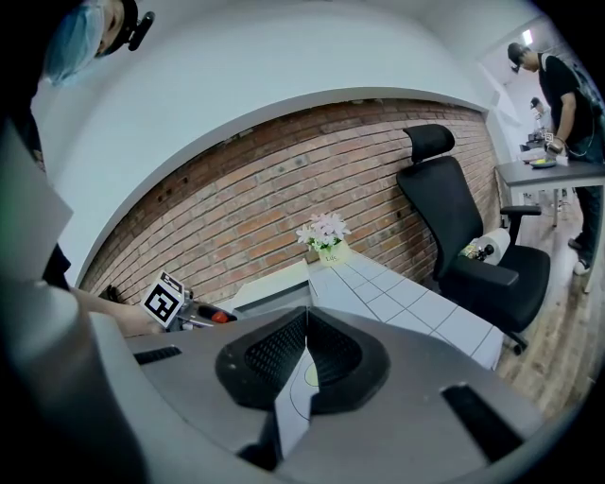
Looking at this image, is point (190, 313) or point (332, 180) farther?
point (332, 180)

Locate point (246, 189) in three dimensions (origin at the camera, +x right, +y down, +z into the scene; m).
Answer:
(-0.257, -0.220, 0.583)

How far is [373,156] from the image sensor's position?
60.9 cm

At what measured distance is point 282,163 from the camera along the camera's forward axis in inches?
22.86

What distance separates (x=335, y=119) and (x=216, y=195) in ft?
2.21

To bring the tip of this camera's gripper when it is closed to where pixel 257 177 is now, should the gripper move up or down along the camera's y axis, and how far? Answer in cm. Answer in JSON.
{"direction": "up", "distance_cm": 32.6}

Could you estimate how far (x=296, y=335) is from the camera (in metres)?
0.09

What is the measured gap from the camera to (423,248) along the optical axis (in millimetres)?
699

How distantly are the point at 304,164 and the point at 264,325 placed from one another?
644 mm

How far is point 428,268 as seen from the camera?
724 mm

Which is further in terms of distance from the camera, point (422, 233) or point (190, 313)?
point (422, 233)

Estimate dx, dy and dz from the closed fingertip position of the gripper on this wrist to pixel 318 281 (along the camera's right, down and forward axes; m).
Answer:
(0.053, 0.090, 0.368)

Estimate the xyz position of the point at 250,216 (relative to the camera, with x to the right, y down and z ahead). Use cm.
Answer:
(-24.1, -9.9, 60.0)

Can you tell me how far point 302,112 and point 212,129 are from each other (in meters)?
0.42

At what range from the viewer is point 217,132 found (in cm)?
44.1

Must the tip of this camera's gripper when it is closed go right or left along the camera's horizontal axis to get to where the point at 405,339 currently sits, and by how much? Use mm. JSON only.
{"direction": "right", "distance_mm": 58}

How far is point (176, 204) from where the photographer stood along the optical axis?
0.56 meters

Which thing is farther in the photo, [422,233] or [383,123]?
[422,233]

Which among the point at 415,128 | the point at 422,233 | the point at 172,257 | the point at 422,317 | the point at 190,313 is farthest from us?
the point at 422,233

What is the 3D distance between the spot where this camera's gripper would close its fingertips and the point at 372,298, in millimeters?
248

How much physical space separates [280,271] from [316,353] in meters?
0.40

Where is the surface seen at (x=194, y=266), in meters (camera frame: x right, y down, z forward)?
(-0.552, 0.134, 0.602)

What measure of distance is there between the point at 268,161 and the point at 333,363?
0.68 m

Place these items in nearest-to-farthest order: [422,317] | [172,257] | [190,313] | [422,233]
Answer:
[422,317], [190,313], [172,257], [422,233]

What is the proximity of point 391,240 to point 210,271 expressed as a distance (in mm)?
926

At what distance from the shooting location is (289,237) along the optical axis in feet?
2.05

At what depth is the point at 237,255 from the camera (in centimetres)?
61.6
